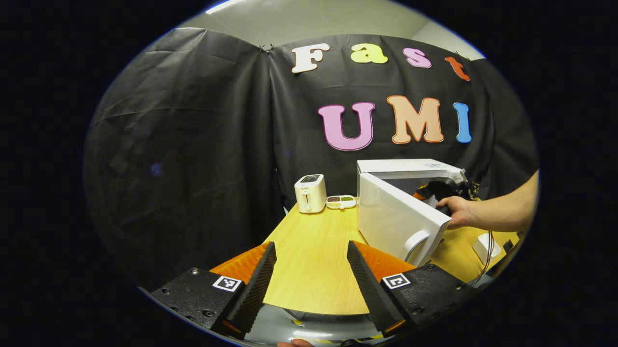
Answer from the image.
Of the surface at (x=341, y=214) and the surface at (x=304, y=150), the camera is closer to the surface at (x=341, y=214).
Ranking the surface at (x=335, y=243) and the surface at (x=235, y=233) by depth, the farther comes out as the surface at (x=235, y=233).
Measured from the camera, the surface at (x=321, y=215) is 26.7 in away.
Relative to the camera, the surface at (x=270, y=96) is deeper than the surface at (x=393, y=138) by 5.4 in.
A string stretched from the surface at (x=270, y=96) to the surface at (x=321, y=215) would measure 35.2 in.
